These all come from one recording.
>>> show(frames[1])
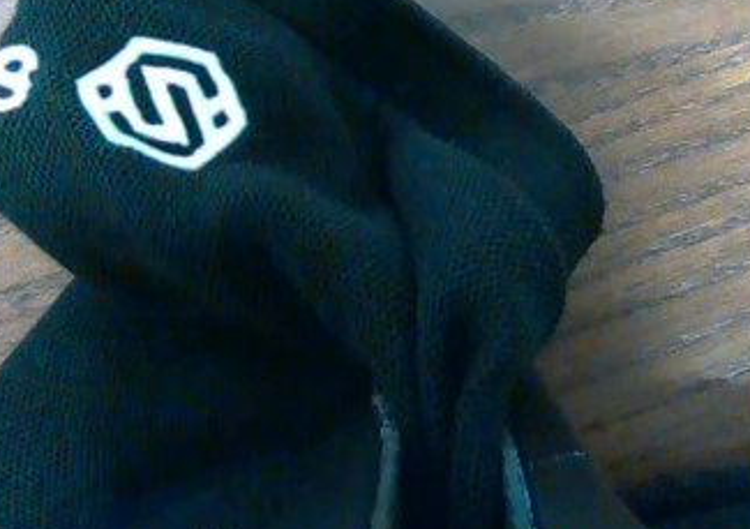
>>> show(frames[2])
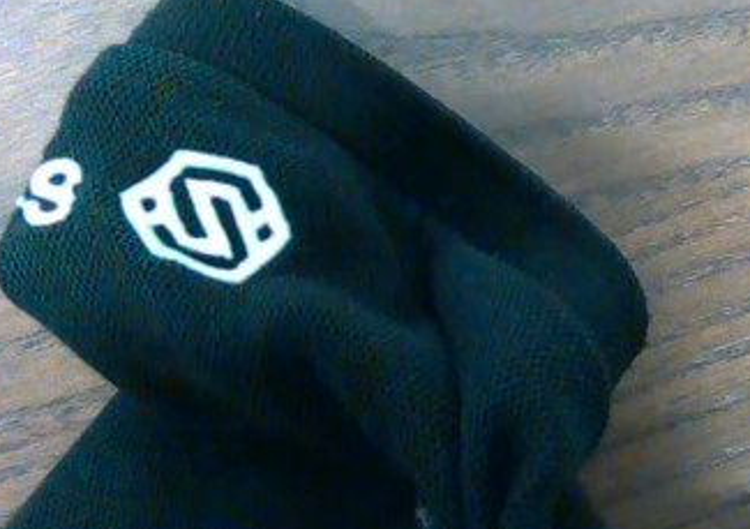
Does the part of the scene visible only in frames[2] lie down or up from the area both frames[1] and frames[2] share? Up
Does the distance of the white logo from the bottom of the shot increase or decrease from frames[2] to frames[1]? Increase
